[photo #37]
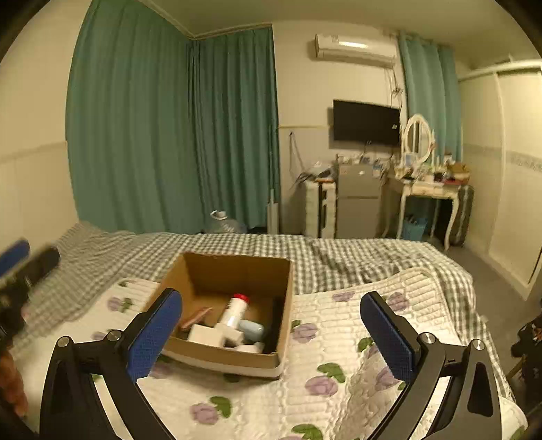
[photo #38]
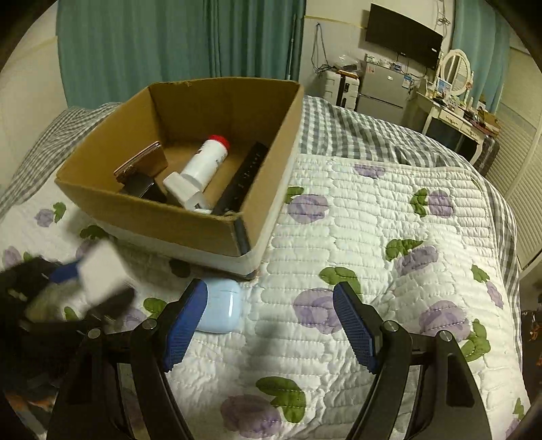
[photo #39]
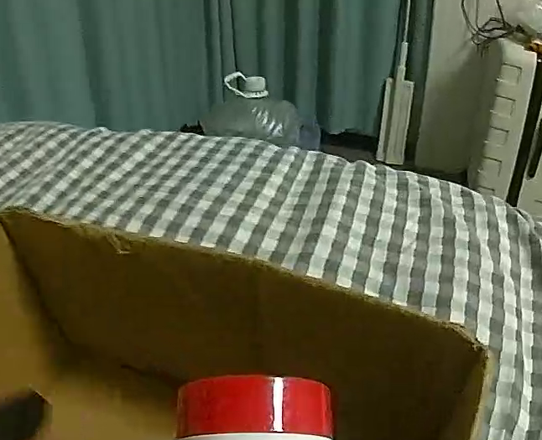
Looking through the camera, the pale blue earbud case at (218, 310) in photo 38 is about 0.5 ft away.
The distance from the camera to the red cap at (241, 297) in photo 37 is 1.3 ft.
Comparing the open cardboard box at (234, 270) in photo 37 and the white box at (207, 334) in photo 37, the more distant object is the open cardboard box.
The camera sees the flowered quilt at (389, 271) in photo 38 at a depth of 0.6 ft.
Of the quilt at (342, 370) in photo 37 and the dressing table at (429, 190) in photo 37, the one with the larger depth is the dressing table.
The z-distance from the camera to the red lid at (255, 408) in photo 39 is 0.3 ft.
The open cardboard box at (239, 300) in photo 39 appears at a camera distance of 0.6 ft.
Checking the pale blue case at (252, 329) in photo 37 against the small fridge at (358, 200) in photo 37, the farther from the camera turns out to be the small fridge.
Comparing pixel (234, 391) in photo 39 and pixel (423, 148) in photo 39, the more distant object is pixel (423, 148) in photo 39.
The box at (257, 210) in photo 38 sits 0.4 ft from the camera.
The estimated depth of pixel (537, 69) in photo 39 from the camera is 4.4 ft.
